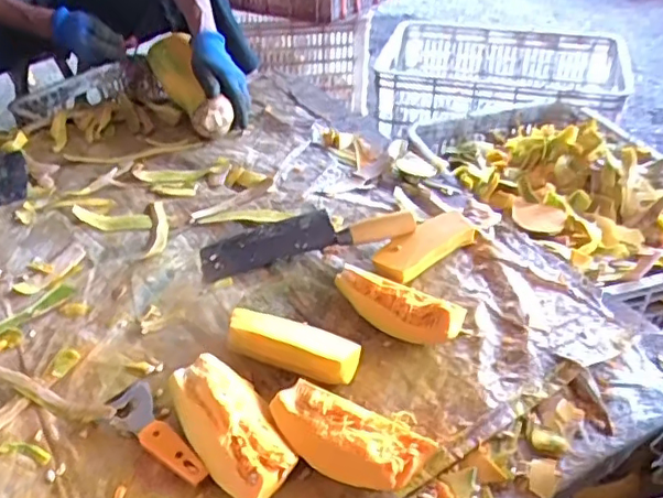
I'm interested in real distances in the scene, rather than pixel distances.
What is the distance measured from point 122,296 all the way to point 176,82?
505 mm

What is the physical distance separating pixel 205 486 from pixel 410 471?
179 millimetres

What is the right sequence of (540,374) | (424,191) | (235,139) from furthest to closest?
1. (235,139)
2. (424,191)
3. (540,374)

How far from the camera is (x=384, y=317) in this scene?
691 millimetres

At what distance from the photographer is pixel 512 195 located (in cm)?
97.3

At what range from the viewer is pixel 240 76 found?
105.5cm

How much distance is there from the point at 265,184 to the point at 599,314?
483 millimetres

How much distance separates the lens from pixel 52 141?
1065mm

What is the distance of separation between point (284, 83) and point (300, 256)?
21.02 inches

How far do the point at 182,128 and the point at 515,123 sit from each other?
610 millimetres

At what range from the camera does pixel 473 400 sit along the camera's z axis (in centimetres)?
61.0

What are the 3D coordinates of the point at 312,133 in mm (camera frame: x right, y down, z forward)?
(-33, -194, 1069)

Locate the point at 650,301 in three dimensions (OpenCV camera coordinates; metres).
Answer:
(0.407, 0.067, 0.809)

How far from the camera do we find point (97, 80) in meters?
1.369

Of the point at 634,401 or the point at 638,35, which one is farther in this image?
the point at 638,35

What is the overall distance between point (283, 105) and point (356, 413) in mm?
725

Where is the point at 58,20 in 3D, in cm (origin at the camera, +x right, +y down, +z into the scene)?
(-49.5, -41.5, 115.1)

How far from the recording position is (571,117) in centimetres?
116.6

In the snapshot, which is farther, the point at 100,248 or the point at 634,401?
the point at 100,248

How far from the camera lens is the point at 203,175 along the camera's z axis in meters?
0.969

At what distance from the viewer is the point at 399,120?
1348 mm

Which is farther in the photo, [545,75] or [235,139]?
[545,75]

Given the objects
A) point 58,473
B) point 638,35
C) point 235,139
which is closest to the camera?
point 58,473
